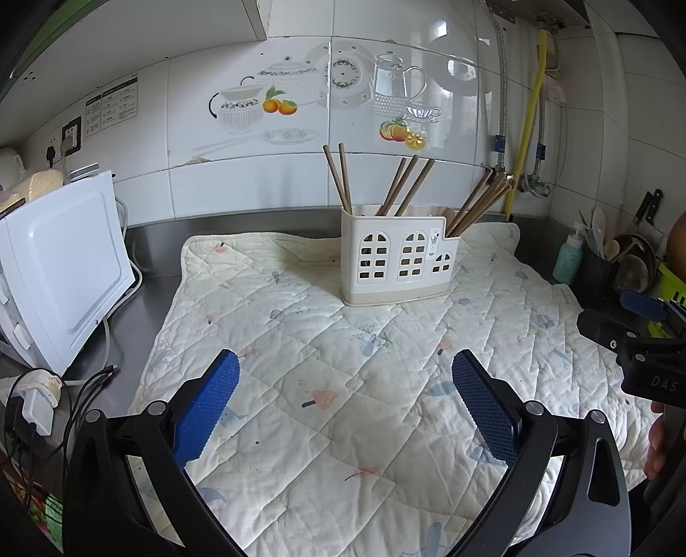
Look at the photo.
Operator: What's the depth to the quilted mat at (343,364)? I need it in centimeters.
Robot: 30.1 cm
Operator: Could you estimate how far the white plastic utensil holder at (397,257) is from the camera? I need it in centimeters.
Robot: 38.4 cm
Operator: Find the depth of the surface at (221,348). I need it in centimeters.
Robot: 30.8 cm
Operator: Which one is closer to the lens, the surface at (357,257) or the surface at (432,404), in this image?
Robot: The surface at (432,404)
Operator: what depth is the surface at (350,450) at
I need it in centimeters.
Robot: 20.3 cm
Operator: Guess how far the surface at (570,319) is from the lens. I need it in centimeters.
Robot: 36.1 cm
Operator: Depth to the surface at (371,149), please. I need it in centimeters.
Robot: 47.8 cm
Operator: Could you work out the distance between the surface at (570,319) and the surface at (350,450)? I need it in centimeters.
Robot: 45.5 cm
